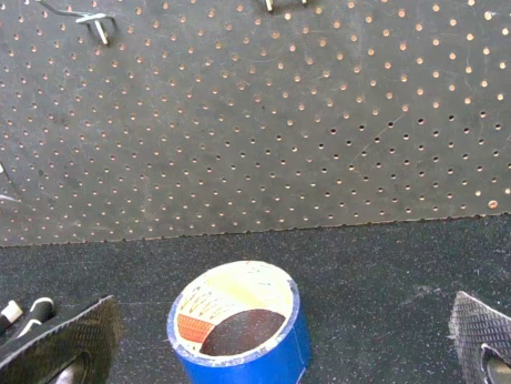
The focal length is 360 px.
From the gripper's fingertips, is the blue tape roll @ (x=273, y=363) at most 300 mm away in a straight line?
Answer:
Yep.
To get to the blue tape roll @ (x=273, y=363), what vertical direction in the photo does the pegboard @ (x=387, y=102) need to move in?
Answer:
Down.
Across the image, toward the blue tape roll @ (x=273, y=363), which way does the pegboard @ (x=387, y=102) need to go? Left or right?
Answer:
Left.
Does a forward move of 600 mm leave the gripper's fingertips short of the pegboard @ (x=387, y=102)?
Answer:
Nope.
